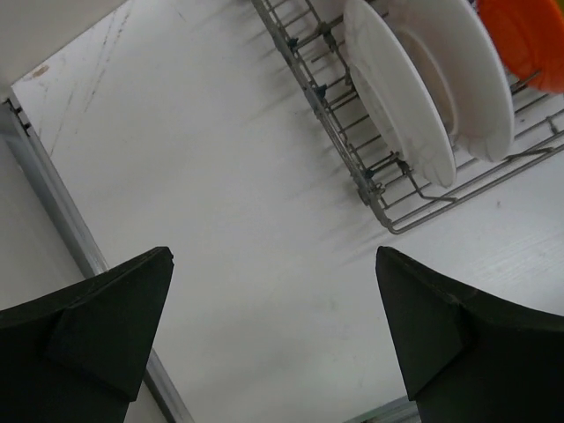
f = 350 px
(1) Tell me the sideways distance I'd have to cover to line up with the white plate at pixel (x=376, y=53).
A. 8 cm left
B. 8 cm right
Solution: B
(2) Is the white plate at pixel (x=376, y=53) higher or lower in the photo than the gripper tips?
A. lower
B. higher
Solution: B
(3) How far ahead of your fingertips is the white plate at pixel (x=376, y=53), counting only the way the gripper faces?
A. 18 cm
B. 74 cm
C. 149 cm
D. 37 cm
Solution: A
